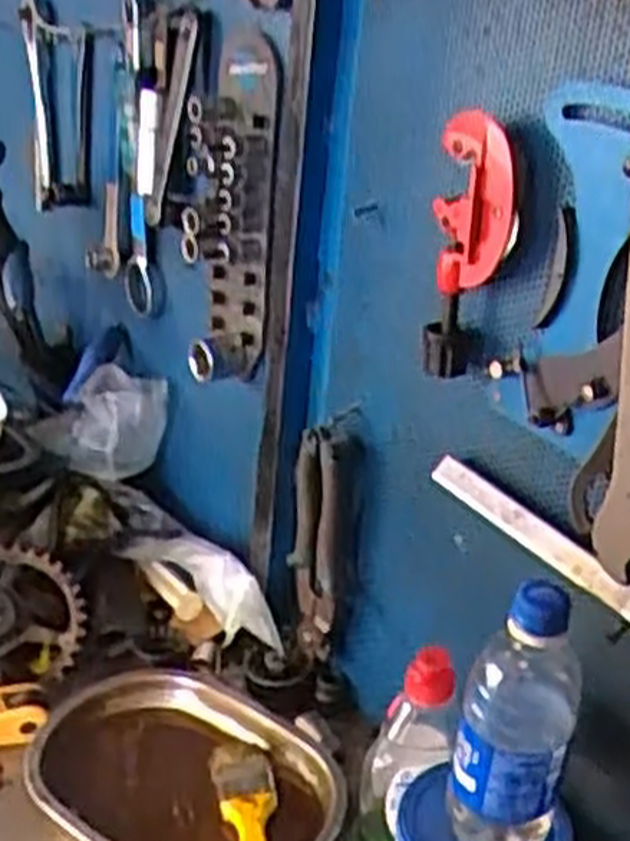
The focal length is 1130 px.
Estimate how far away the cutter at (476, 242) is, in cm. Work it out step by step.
Opposite edges: (480, 109), (459, 376)
Actual span parallel to the image plane ≈ 15.5 cm
Apparent span = √((480 - 459)² + (376 - 109)²) = 268 px
Distance from the camera = focal length · actual span / apparent span = 1130 · 15.5 / 268 = 65.4 cm
